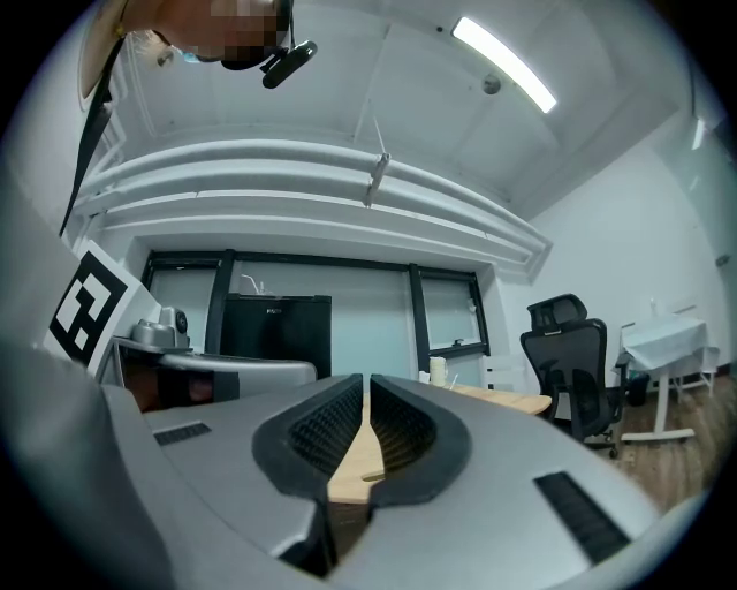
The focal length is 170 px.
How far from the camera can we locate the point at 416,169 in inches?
37.02

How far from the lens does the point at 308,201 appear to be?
3.670ft

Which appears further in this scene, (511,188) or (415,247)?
(511,188)

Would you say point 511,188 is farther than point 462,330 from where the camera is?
Yes

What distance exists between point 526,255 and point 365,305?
8.011ft

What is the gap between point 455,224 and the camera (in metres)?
1.513

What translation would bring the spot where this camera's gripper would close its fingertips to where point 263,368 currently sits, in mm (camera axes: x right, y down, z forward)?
(-62, -4, -10)

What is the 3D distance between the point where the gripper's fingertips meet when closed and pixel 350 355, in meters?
1.319

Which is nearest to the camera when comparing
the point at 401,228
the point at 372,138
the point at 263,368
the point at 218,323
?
the point at 263,368

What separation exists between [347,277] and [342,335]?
0.517 metres

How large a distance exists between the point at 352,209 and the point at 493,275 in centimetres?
164.4

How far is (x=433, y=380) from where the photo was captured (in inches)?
37.89

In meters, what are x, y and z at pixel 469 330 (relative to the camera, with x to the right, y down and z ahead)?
(1.111, 0.430, 1.769)

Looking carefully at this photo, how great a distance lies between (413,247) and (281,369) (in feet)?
4.793

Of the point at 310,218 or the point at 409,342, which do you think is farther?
the point at 409,342

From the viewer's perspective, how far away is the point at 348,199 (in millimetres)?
1111

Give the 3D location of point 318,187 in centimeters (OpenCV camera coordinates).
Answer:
(-32.7, -66.1, 97.7)

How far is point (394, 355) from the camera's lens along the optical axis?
4.748ft

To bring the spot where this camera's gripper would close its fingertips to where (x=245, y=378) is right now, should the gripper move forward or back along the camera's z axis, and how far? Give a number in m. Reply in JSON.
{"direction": "back", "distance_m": 0.019}

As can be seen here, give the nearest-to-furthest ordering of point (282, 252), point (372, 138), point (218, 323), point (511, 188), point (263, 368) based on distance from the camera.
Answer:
point (263, 368)
point (218, 323)
point (282, 252)
point (372, 138)
point (511, 188)

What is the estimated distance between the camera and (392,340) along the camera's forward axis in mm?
1483

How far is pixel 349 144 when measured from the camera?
1513mm

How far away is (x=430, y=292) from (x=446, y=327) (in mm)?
406

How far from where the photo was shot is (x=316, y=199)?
1123 millimetres

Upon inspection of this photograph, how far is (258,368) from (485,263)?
216.5 centimetres

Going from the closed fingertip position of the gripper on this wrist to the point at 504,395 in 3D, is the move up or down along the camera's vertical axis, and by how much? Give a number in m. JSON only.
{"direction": "down", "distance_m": 0.426}

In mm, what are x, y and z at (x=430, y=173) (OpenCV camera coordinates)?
(393, -777, 977)
